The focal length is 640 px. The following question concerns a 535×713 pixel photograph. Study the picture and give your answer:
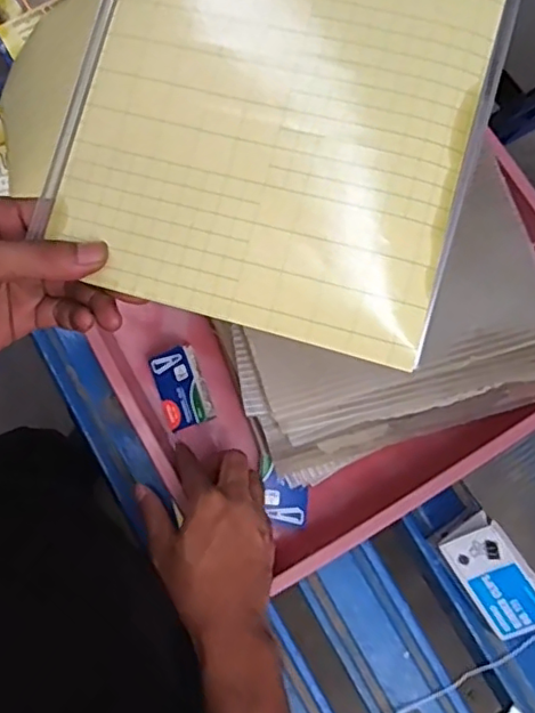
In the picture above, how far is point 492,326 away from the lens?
52.5cm

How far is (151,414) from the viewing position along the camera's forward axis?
56.5cm

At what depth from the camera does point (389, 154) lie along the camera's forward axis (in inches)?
12.17

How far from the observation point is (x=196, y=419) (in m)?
0.54

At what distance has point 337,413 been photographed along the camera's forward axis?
517 millimetres

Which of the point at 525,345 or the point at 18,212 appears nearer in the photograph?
the point at 18,212

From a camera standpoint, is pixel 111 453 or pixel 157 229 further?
pixel 111 453

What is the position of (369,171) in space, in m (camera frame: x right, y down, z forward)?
(0.050, -0.091, 0.310)

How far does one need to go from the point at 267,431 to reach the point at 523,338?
219mm

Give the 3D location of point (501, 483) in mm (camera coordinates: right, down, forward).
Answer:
(208, 111, 602)

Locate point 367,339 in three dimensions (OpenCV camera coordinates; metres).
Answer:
(0.048, -0.009, 0.311)

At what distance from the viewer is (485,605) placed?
553 mm

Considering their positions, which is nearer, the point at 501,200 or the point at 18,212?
the point at 18,212

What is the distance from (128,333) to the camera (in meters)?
0.57

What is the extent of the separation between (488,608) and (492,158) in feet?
1.21

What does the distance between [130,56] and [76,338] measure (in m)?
0.30

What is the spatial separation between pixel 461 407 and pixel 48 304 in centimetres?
34.9

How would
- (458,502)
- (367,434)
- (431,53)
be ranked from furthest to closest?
(458,502), (367,434), (431,53)

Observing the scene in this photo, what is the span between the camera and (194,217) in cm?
31.7

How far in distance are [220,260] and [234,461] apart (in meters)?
0.25

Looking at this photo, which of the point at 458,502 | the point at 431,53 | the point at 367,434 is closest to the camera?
the point at 431,53

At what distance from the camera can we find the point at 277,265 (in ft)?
1.03

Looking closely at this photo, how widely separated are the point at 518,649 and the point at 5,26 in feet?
2.44
